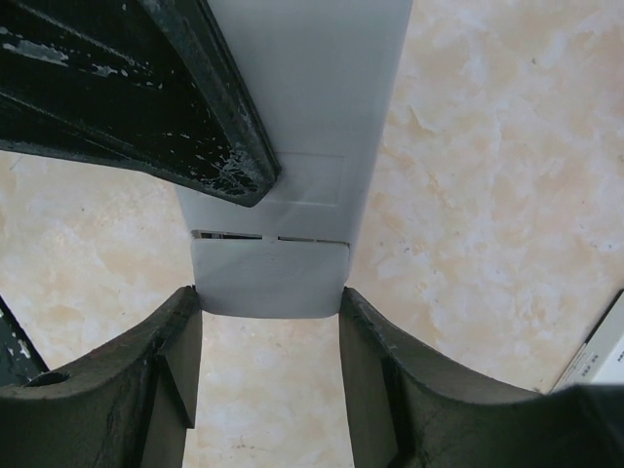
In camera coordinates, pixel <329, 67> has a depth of 0.078 m.
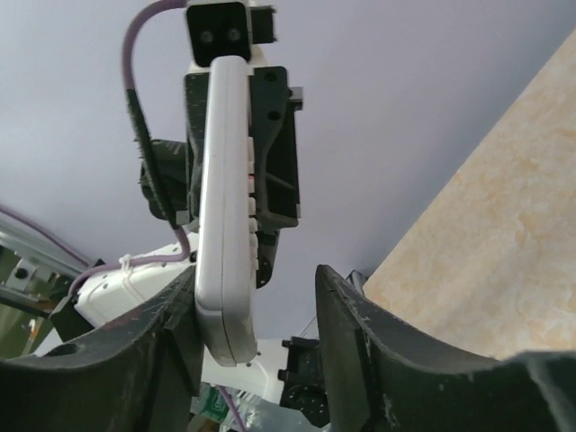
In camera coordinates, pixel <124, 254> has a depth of 0.773 m.
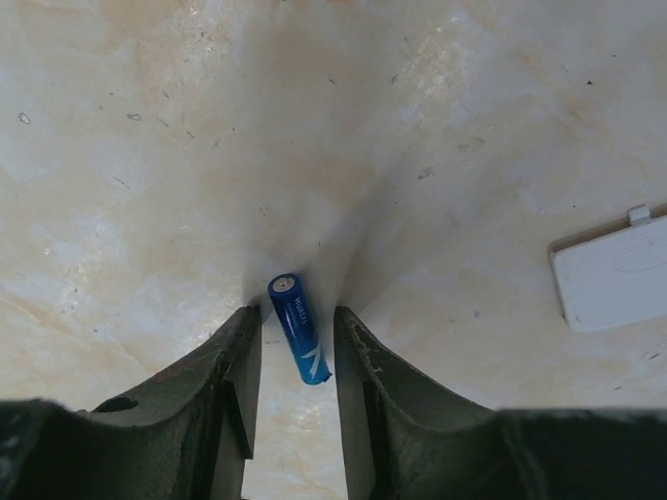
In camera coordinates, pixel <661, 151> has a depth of 0.119 m.
